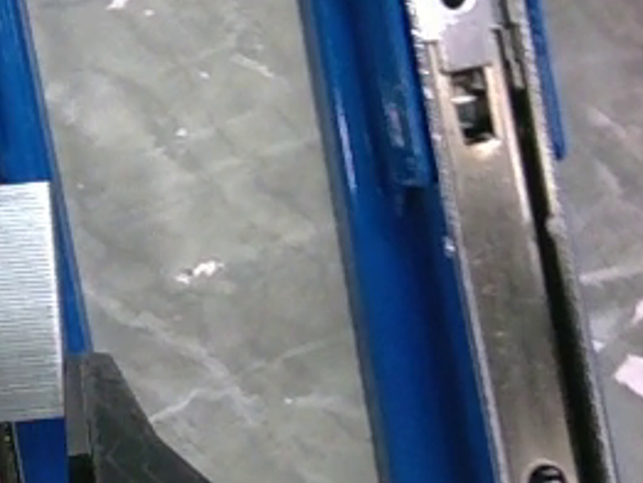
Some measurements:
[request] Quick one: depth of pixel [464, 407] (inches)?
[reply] 6.5 inches
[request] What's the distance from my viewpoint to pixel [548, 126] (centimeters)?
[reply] 15.8 centimeters
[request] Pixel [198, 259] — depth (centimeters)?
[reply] 17.8 centimeters
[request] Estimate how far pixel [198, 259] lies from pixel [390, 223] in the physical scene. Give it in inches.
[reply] 1.2 inches
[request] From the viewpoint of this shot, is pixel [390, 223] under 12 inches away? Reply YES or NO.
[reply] YES
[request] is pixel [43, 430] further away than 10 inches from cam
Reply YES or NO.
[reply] NO
